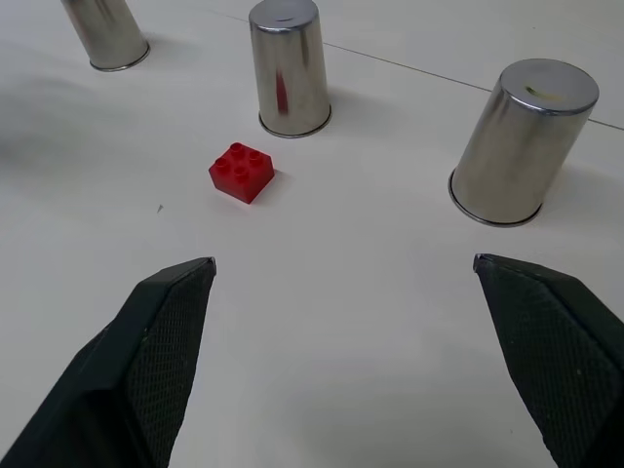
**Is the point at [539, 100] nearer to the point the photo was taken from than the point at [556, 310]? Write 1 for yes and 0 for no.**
0

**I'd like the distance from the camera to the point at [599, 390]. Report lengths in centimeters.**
6

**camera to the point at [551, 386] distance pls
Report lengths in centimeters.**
7

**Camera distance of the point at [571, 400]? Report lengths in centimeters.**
7

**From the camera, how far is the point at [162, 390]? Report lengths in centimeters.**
7

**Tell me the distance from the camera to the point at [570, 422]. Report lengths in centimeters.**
7

